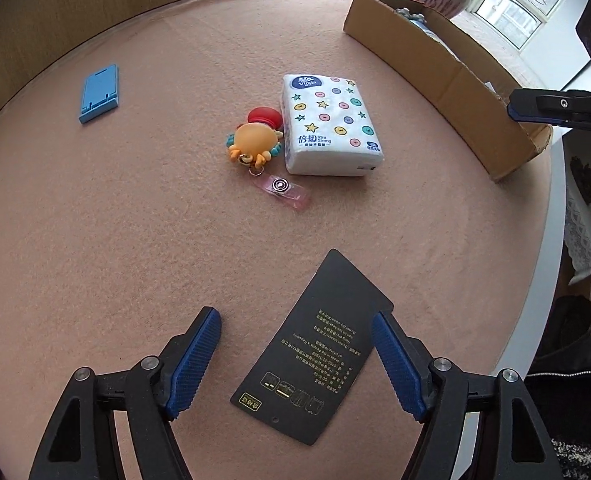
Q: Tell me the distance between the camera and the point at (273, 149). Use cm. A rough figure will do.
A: Approximately 14 cm.
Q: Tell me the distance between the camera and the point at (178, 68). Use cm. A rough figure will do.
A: Approximately 17 cm.
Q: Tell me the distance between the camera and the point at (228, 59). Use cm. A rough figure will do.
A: Approximately 18 cm.
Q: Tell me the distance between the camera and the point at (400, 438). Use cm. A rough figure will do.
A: Approximately 11 cm.
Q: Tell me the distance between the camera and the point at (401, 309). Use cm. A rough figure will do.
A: Approximately 14 cm.
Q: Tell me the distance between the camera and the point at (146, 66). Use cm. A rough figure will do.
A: Approximately 17 cm.
